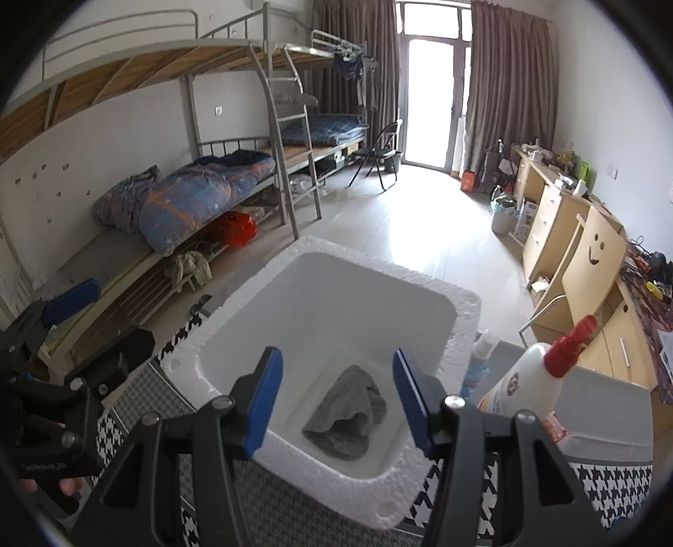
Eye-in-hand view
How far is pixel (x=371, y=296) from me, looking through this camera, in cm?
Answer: 22.4 centimeters.
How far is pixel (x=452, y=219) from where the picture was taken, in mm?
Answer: 2182 millimeters.
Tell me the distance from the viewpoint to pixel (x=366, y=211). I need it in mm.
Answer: 2246 millimeters.
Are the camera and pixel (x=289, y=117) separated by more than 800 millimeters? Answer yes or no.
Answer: Yes.
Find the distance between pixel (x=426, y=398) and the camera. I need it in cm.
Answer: 7.9 centimeters.
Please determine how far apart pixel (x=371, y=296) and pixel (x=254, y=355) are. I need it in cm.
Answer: 11.3 centimeters.
